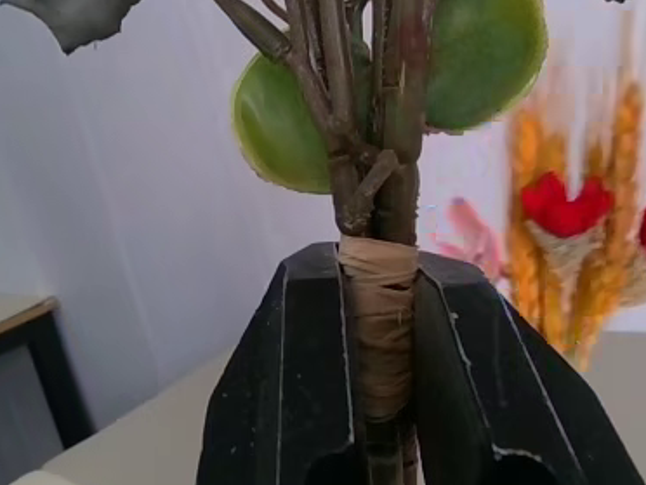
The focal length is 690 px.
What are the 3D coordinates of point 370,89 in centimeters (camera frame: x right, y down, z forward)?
(0.7, -2.1, 9.4)

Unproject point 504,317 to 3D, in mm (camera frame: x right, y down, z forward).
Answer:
(20, 8, 76)

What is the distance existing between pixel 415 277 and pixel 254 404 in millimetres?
34

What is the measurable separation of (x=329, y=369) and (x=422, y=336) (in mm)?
20

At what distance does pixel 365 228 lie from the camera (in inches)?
3.83

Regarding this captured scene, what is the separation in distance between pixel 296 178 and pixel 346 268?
2.5 cm

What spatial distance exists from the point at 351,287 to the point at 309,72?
0.031m

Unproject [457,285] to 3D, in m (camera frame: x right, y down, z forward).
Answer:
(0.016, 0.005, 0.082)

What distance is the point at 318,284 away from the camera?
8.4 cm

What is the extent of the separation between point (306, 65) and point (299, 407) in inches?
2.02

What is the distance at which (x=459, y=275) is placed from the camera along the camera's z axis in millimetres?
87

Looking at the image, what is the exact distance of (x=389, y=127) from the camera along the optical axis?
9.4 centimetres

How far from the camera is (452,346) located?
0.071 m

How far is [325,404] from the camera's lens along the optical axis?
64 mm

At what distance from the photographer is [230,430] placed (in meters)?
0.064

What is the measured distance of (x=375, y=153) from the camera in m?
0.095

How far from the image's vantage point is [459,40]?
9.8cm
